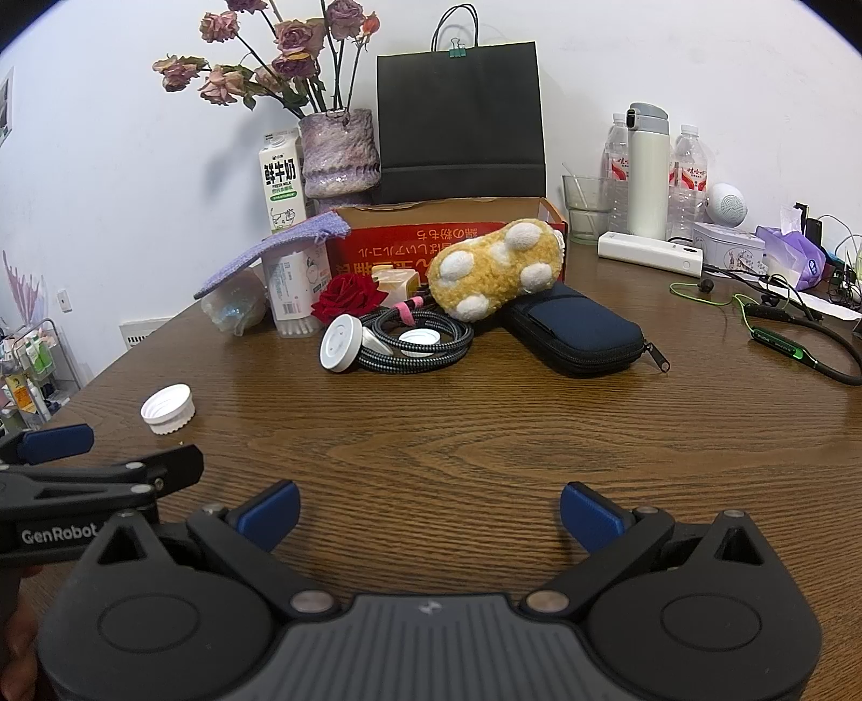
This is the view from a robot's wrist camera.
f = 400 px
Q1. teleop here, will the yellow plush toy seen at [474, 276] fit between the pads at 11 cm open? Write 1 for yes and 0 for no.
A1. 1

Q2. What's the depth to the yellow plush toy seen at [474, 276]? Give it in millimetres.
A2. 274 mm

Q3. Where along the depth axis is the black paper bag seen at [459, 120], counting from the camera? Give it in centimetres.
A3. 50.7 cm

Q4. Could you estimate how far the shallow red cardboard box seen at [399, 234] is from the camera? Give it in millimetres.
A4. 379 mm

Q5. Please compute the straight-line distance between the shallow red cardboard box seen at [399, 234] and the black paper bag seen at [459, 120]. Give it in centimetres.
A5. 29.0 cm

